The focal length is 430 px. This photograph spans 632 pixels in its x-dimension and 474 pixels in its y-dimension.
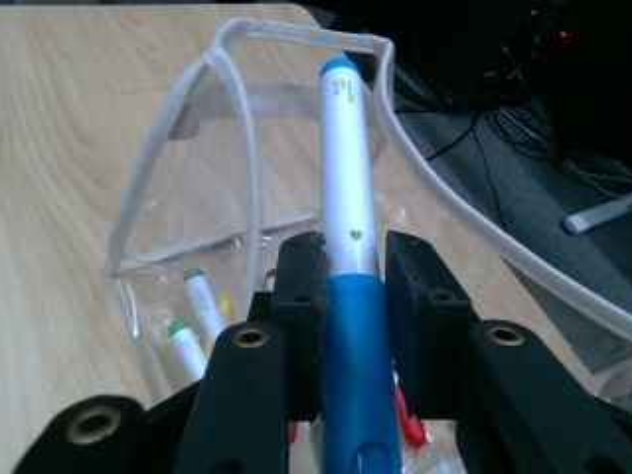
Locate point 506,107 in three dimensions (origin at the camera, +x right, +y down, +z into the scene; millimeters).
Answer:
(851, -577, 1908)

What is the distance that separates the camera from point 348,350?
86mm

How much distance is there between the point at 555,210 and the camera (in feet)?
5.398

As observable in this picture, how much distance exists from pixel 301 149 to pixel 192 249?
176mm

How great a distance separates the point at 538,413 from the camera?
1.99 inches

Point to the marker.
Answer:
(344,178)

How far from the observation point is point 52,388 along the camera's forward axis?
0.279 meters

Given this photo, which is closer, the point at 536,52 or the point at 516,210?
the point at 516,210

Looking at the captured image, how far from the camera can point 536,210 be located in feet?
5.291

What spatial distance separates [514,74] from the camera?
5.900 feet

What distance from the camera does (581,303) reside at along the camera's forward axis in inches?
6.70

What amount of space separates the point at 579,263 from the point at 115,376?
1622 mm

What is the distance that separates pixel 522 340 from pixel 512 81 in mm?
2060

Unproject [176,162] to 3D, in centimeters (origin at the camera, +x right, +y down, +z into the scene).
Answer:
(-13.3, -7.1, 41.0)

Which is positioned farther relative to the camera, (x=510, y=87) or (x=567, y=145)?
(x=510, y=87)

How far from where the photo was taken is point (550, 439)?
0.154ft

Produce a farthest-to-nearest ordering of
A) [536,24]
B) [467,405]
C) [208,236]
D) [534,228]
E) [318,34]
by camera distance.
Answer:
[536,24], [534,228], [208,236], [318,34], [467,405]

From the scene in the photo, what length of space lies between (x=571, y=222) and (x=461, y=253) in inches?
54.14
